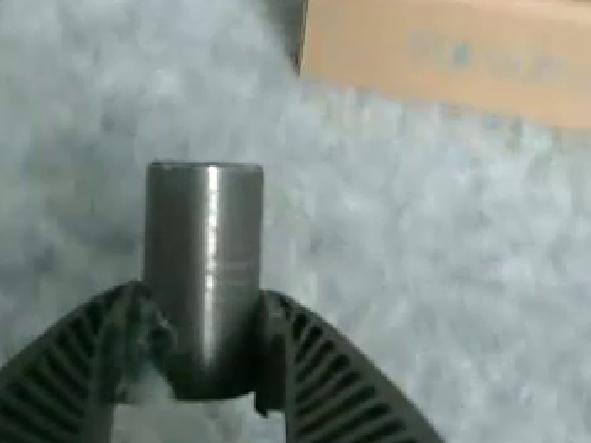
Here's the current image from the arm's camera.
**Question:** Find out if the dark sleeve at (202, 243) is farther than 20 centimetres from the camera
**Answer:** No

**Question:** Please tell me the depth of point (590, 164) as seen from the camera. Answer in centimeters.
**Answer:** 23.0 centimetres

**Question:** Tell me how far into the scene point (234, 250) sits, measured from the camera. Answer in centimeters.
**Answer:** 12.3 centimetres

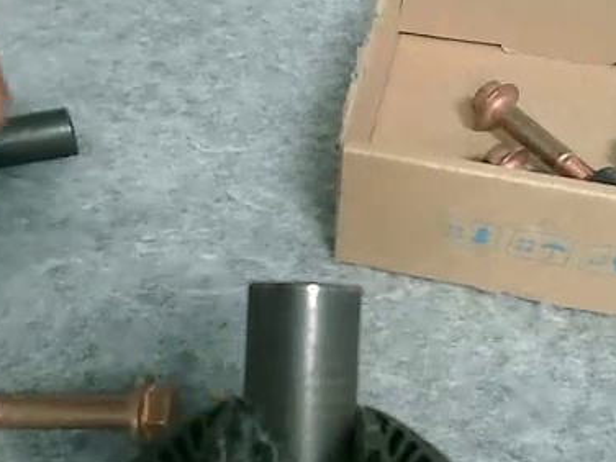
**Question:** Find out if the box at (580, 241) is farther than 31 centimetres from the camera
**Answer:** No

**Question:** Please tell me the depth of the loose sleeve at (28, 140) as seen from the camera. Answer in centimeters.
**Answer:** 27.2 centimetres

**Question:** Tell me how far into the scene the dark sleeve at (305, 390) sits, measured from the camera. Answer in centimeters.
**Answer:** 12.1 centimetres

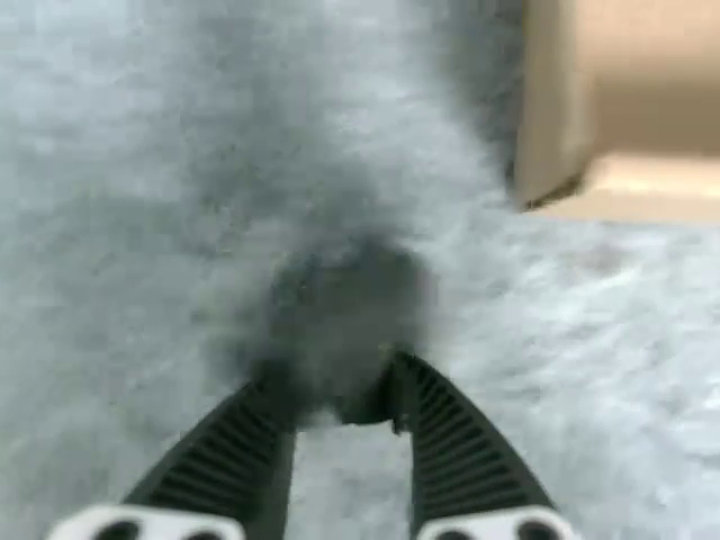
**Question:** Find out if the sleeve at (357, 403) is farther than 30 centimetres from the camera
**Answer:** No

**Question:** Please tell me the depth of point (231, 228) as seen from the camera. Answer in centimeters.
**Answer:** 12.4 centimetres

**Question:** Tell me how far into the scene point (664, 520) sits, measured from the camera. Answer in centimeters.
**Answer:** 11.5 centimetres

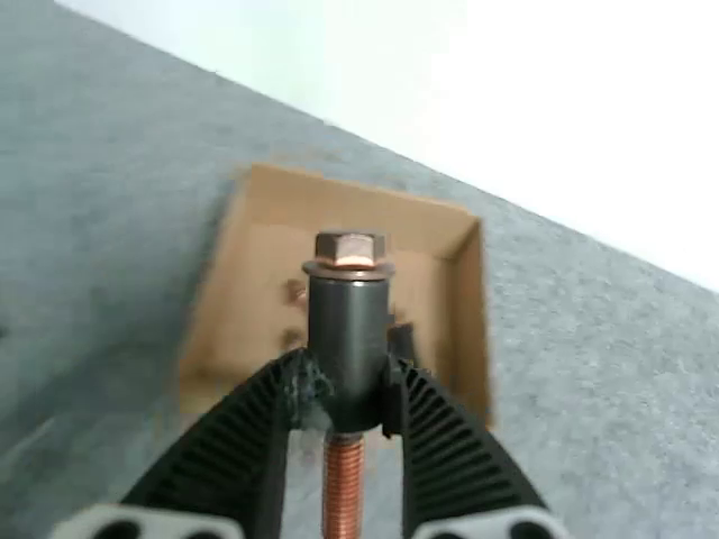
**Question:** Find out if the box at (338, 197) is farther than 80 centimetres from the camera
**Answer:** No

**Question:** Please tell me the depth of point (638, 299) as seen from the camera. Answer in centimeters.
**Answer:** 39.2 centimetres

**Question:** Tell me how far into the scene point (106, 456) sits, measured from the camera. Answer in centimeters.
**Answer:** 24.6 centimetres

